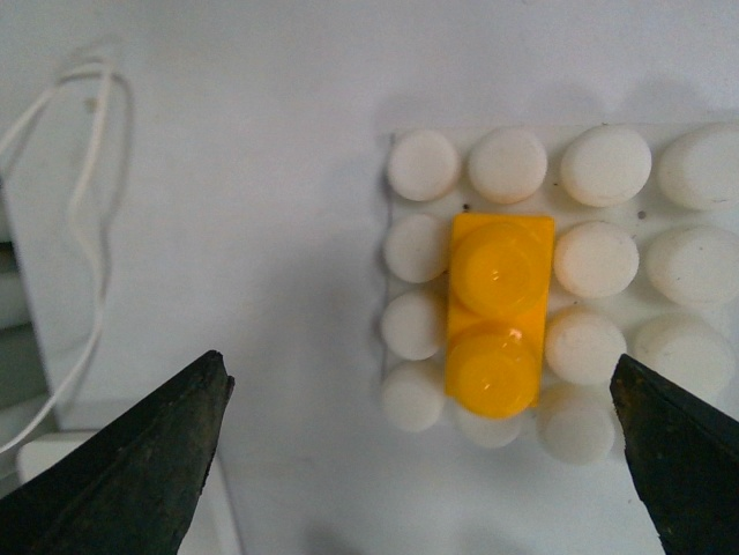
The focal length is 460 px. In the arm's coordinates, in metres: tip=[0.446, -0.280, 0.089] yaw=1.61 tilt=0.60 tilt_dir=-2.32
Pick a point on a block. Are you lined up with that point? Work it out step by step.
Block: pixel (497, 313)
Spot straight below the gripper: (466, 329)
Gap right in the picture ≈ 0.010 m
Gap up in the picture ≈ 0.007 m
Picture right, in the arm's axes = (cos(yaw), sin(yaw)) = (cos(1.61), sin(1.61)) = (-0.039, 0.999)
Picture up, in the arm's axes = (-sin(yaw), cos(yaw)) = (-0.999, -0.039)
Move = gap right × picture right + gap up × picture up = 0.010 × (-0.039, 0.999) + 0.007 × (-0.999, -0.039) = (-0.007, 0.010) m
New position = tip + move = (0.446, -0.280) + (-0.007, 0.010) = (0.439, -0.270) m
Distance to move = √((-0.007)² + 0.010²) = 0.012 m
Lined up (within 0.02 m)? 0.012 < 0.02, so yes
